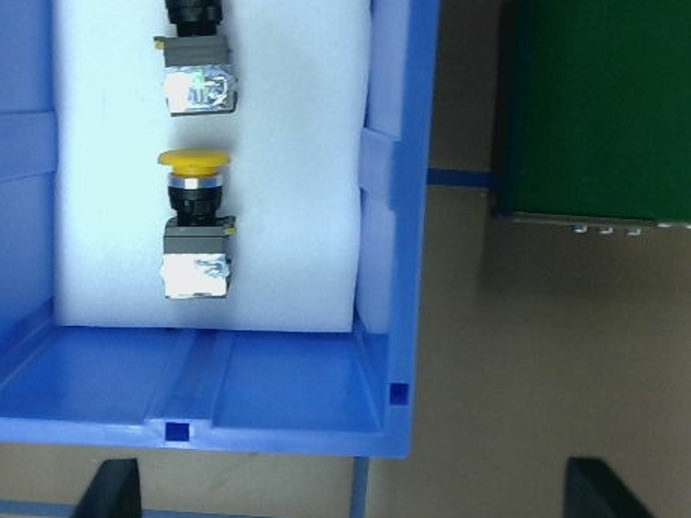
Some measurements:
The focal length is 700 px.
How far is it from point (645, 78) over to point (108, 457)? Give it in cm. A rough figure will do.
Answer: about 39 cm
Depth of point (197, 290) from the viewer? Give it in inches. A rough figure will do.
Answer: about 15 in
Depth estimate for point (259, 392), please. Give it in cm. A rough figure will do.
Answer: about 34 cm
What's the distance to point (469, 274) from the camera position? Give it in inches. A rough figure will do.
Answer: about 17 in
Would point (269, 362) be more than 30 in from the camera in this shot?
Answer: no
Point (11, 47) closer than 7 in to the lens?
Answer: no
